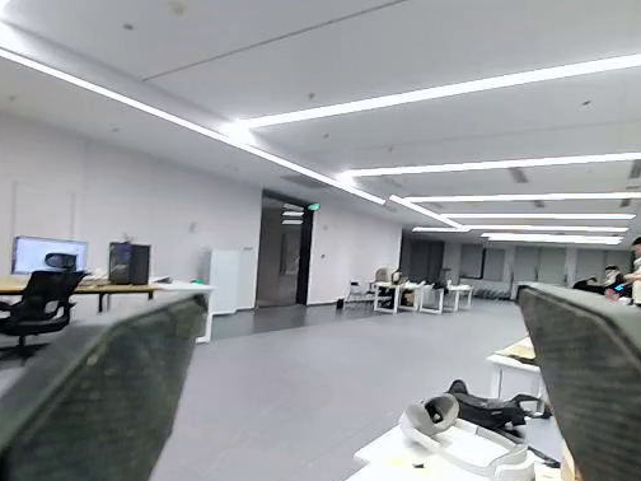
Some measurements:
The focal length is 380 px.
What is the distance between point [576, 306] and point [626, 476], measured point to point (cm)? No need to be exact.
approximately 3 centimeters
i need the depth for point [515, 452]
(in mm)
approximately 722 millimeters
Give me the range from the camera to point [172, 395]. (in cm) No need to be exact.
approximately 8 centimeters
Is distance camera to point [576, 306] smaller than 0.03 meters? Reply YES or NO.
NO
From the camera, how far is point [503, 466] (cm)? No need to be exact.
approximately 69 centimeters
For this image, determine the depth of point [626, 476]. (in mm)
approximately 55 millimeters
